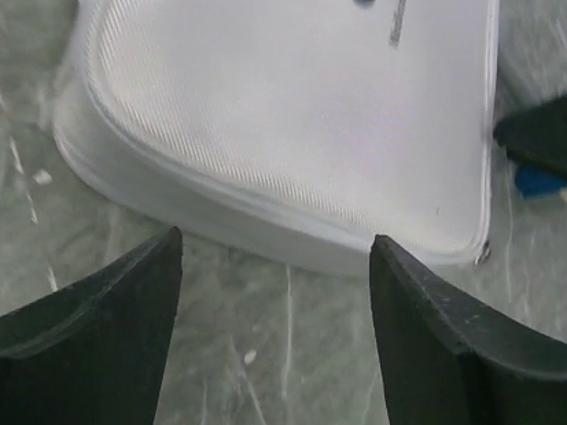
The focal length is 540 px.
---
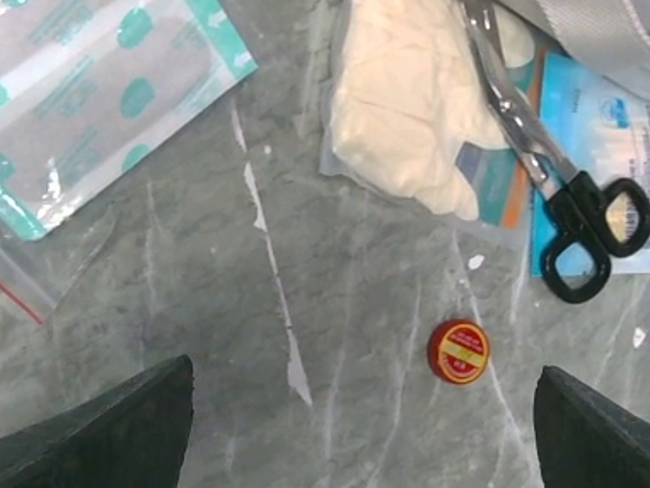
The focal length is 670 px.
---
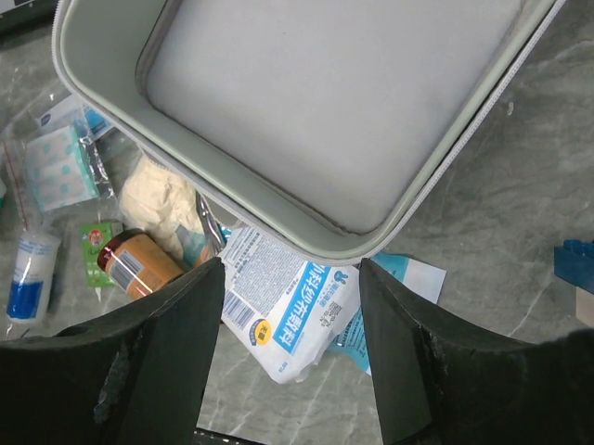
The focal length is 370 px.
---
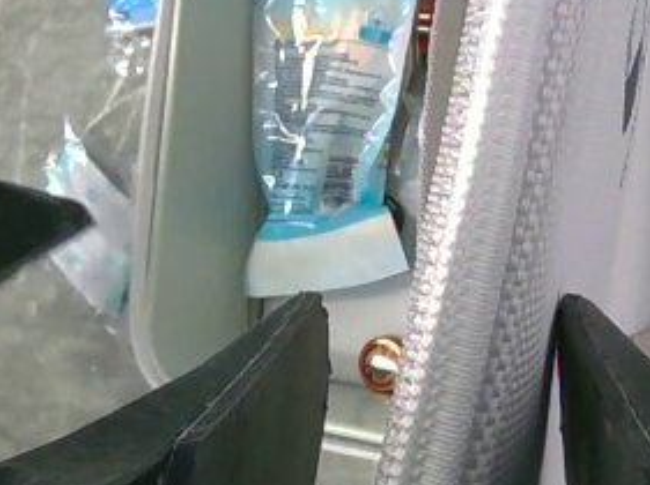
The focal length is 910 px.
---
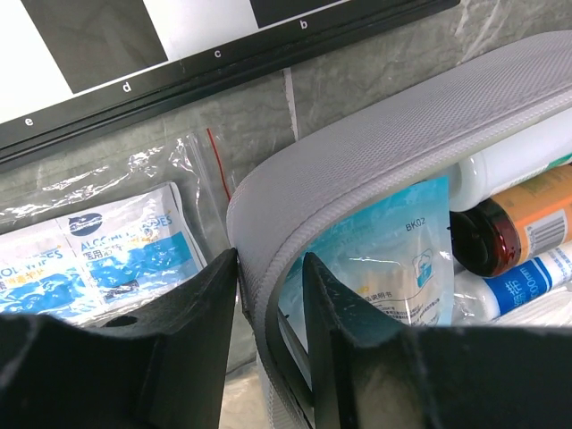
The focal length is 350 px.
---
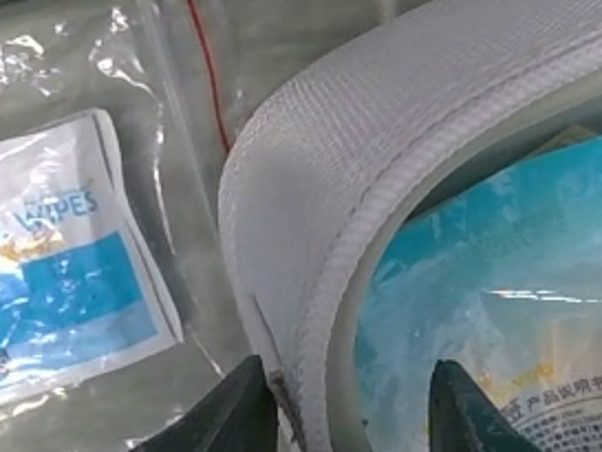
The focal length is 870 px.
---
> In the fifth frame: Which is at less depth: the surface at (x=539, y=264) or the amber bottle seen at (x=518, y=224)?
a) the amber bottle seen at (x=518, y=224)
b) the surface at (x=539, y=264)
a) the amber bottle seen at (x=518, y=224)
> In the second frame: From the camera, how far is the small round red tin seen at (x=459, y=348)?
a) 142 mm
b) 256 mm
b) 256 mm
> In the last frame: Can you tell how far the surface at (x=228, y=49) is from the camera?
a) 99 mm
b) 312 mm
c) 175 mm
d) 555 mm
c) 175 mm
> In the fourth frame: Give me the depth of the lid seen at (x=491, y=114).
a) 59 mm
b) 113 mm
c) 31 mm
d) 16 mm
b) 113 mm
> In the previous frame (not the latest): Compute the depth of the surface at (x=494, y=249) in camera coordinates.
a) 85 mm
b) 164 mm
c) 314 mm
b) 164 mm
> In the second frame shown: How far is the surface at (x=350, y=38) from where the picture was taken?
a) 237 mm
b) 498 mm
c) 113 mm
a) 237 mm
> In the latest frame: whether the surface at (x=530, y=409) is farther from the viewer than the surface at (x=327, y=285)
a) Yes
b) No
a) Yes
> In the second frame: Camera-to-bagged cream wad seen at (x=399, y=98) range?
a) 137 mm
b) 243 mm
b) 243 mm
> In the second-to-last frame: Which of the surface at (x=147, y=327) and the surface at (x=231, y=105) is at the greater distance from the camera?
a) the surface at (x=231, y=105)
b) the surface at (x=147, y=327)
a) the surface at (x=231, y=105)
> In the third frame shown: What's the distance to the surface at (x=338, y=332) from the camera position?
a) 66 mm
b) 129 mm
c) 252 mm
c) 252 mm
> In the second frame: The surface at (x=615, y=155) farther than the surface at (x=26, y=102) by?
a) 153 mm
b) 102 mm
b) 102 mm
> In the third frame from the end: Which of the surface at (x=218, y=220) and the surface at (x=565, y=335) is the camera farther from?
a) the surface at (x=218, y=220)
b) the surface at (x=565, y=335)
a) the surface at (x=218, y=220)
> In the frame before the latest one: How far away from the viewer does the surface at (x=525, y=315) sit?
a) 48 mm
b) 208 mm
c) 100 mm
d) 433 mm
b) 208 mm
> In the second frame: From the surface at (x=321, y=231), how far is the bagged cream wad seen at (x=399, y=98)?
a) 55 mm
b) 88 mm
a) 55 mm
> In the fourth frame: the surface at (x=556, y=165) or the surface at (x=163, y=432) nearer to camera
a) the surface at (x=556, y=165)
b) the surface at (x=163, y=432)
b) the surface at (x=163, y=432)
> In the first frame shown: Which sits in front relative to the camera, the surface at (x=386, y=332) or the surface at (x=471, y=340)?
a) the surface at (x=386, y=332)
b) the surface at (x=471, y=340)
b) the surface at (x=471, y=340)
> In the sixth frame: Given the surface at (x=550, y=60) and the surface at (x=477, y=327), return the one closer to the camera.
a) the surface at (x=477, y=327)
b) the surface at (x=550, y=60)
b) the surface at (x=550, y=60)
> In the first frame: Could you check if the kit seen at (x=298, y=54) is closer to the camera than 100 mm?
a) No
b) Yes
a) No
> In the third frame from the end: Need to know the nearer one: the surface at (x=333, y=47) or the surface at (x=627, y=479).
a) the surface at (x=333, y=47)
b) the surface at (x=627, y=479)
b) the surface at (x=627, y=479)
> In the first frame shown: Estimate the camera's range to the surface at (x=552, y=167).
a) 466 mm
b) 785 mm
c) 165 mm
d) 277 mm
d) 277 mm
